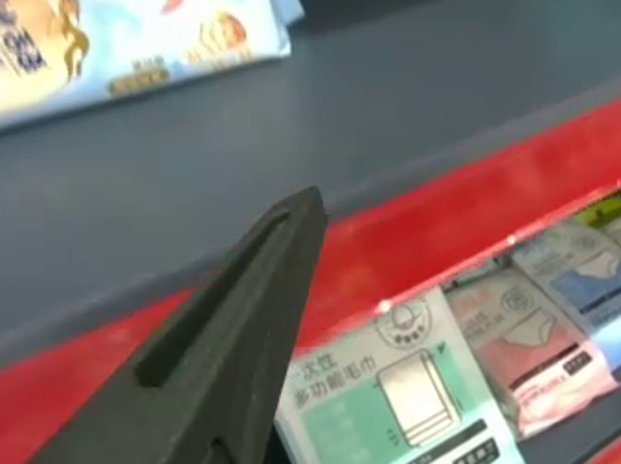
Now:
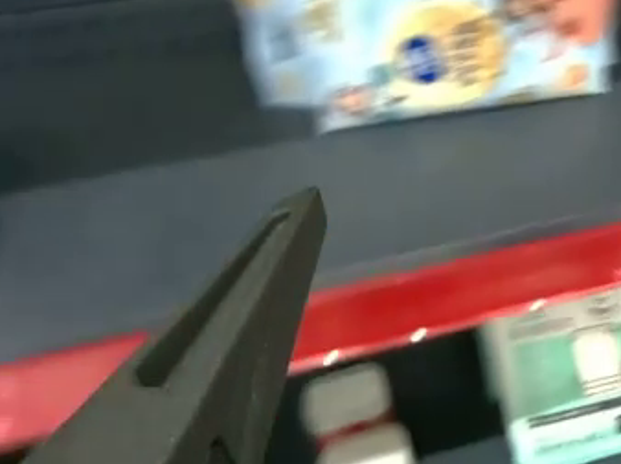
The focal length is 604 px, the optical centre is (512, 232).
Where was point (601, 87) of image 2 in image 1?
[281, 46]
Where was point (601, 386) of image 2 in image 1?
[426, 430]
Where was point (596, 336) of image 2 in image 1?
[407, 370]
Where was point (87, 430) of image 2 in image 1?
on the gripper
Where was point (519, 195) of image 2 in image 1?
[123, 232]
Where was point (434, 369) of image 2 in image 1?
out of view
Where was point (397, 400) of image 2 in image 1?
out of view
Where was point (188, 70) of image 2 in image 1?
out of view
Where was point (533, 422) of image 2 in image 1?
out of view
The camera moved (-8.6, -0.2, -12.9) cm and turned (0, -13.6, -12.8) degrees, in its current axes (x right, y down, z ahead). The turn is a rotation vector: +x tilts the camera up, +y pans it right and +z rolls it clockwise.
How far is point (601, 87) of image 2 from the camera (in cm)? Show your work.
In image 1: (281, 46)
Lens distortion: small
Corrected for the turn = (281, 46) rotated by (0, 13.6, 12.8) degrees = (477, 27)
Disparity in x = 477 - 601 = -124 px
Pixels from centre = 477 - 512 = -35 px
Depth = (focal length * move right - pixels from centre * move ahead) / disparity = (604 * (-8.6) - (-35) * (-12.9)) / (-124) = (-5194.4 - 451.5) / (-124) = -5645.9 / (-124) = 45.5 cm
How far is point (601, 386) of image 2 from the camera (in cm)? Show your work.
In image 1: (426, 430)
Lens distortion: small
Corrected for the turn = (426, 430) rotated by (0, 13.6, 12.8) degrees = (528, 419)
Disparity in x = 528 - 601 = -73 px
Pixels from centre = 528 - 512 = 16 px
Depth = (focal length * move right - pixels from centre * move ahead) / disparity = (604 * (-8.6) - 16 * (-12.9)) / (-73) = (-5194.4 - (-206.4)) / (-73) = -4988 / (-73) = 68.3 cm
